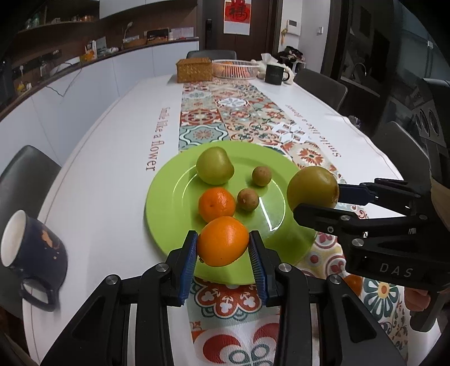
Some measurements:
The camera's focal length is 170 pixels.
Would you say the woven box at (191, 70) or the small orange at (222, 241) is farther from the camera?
the woven box
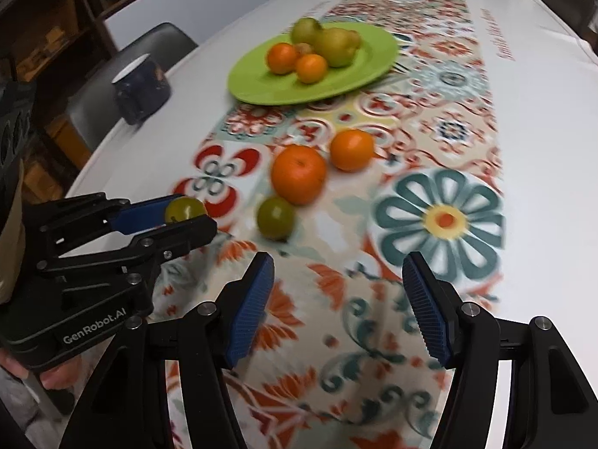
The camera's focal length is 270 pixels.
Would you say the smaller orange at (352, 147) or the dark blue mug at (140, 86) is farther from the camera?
the dark blue mug
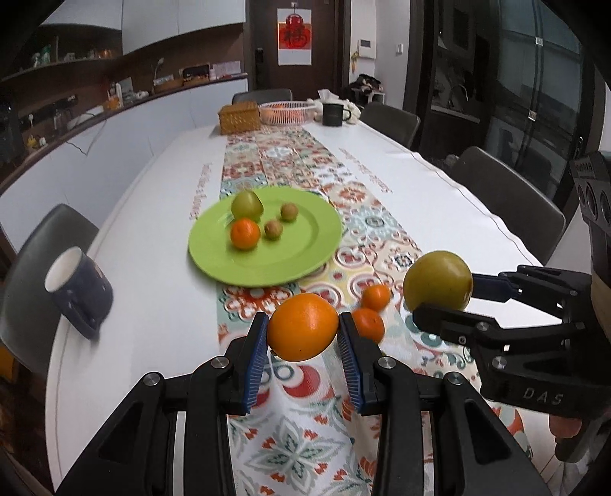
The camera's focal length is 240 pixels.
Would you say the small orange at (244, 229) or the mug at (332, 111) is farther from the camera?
the mug
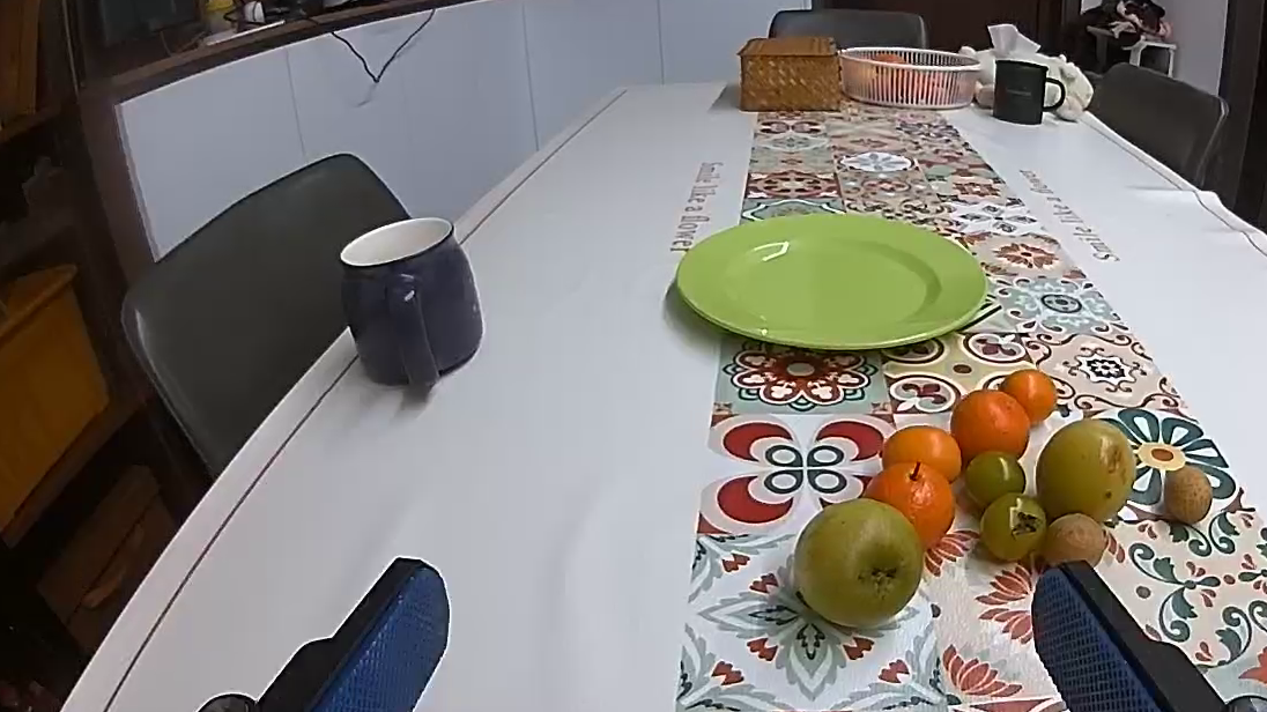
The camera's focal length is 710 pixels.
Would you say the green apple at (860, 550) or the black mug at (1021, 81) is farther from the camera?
the black mug
